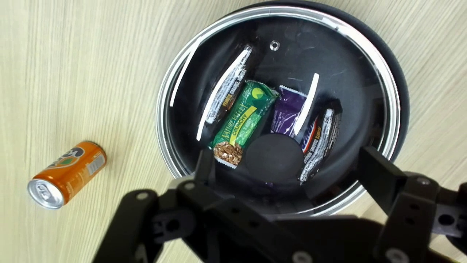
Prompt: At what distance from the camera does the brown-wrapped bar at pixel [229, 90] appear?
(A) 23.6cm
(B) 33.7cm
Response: B

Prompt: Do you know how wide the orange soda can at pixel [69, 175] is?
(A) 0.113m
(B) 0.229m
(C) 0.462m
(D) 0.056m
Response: D

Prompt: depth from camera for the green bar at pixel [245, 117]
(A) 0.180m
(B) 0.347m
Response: B

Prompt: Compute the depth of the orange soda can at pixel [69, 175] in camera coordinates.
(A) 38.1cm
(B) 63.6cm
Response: A

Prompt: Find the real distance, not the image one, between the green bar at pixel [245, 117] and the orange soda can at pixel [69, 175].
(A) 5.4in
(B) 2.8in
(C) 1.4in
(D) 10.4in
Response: D

